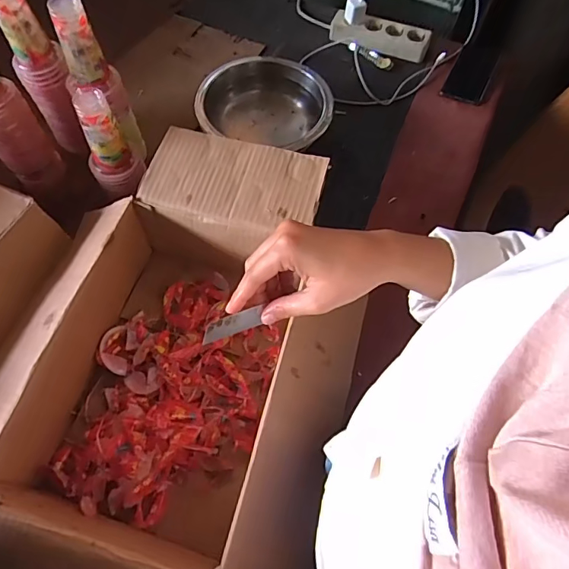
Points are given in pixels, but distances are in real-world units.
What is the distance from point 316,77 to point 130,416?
59.6 cm

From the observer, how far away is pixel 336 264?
1.073 feet

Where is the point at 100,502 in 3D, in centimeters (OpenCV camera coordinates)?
(-20.5, 23.7, 52.7)

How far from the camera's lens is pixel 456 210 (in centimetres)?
71.9

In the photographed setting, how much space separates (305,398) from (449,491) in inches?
11.05

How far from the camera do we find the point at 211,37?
2.905 feet

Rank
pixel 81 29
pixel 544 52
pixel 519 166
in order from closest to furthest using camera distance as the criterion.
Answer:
pixel 81 29 < pixel 519 166 < pixel 544 52

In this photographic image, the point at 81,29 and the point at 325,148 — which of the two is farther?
the point at 325,148

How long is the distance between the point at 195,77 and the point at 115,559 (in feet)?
2.635

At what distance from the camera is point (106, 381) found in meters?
0.589

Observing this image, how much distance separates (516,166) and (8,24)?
98.2cm

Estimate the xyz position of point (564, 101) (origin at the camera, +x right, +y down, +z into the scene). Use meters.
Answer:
(0.578, -0.380, 0.919)

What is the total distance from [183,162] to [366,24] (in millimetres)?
565

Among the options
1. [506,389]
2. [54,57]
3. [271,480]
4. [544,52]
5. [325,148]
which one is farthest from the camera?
[544,52]

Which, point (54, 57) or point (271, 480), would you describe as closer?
point (271, 480)

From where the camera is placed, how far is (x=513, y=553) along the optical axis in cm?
19.2

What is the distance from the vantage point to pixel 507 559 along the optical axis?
192mm

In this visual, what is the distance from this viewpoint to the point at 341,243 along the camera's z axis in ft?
1.090

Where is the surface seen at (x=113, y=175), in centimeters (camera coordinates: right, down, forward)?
(-24.5, -15.8, 62.9)

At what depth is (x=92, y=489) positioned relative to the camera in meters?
0.528

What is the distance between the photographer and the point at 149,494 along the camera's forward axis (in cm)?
51.9

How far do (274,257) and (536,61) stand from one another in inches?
54.30
